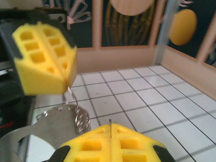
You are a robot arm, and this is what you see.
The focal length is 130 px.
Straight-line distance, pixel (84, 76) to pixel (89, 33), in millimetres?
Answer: 223
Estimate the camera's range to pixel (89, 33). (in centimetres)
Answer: 67.0
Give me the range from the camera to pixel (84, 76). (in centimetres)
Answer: 66.5
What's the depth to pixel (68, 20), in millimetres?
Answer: 611
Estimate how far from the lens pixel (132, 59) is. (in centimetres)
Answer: 83.1
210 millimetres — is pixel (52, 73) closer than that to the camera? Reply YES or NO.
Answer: YES
